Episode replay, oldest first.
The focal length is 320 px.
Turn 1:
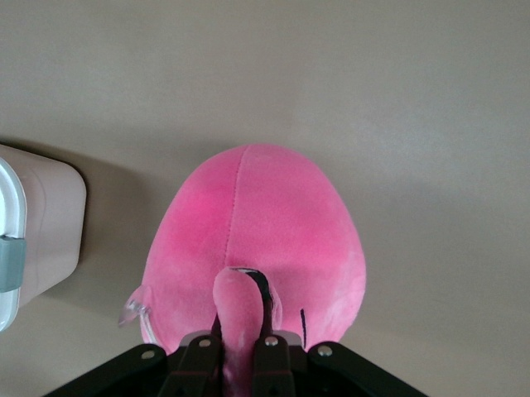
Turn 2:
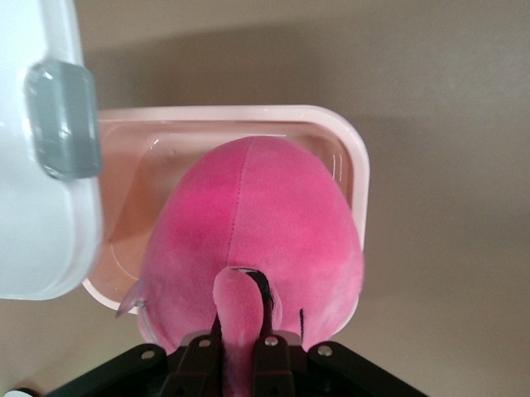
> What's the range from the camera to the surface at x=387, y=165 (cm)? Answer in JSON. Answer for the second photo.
{"value_cm": 40}
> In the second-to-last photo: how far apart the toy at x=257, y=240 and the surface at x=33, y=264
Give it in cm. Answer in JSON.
{"value_cm": 38}
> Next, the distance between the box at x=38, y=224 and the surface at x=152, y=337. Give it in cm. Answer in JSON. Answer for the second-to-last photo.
{"value_cm": 33}
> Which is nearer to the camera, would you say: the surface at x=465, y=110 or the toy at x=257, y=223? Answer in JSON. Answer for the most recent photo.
{"value": "toy at x=257, y=223"}
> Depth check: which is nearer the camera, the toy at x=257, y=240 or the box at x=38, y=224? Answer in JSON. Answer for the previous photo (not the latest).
{"value": "toy"}
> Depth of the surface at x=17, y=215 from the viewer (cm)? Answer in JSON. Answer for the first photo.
{"value_cm": 36}
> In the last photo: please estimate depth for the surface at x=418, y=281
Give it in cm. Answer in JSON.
{"value_cm": 43}
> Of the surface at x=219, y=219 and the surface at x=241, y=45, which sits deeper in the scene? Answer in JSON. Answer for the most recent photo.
{"value": "surface at x=241, y=45"}
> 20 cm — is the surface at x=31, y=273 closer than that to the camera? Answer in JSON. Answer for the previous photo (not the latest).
{"value": false}
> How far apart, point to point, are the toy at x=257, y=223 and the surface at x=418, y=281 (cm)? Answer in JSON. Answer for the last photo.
{"value_cm": 35}
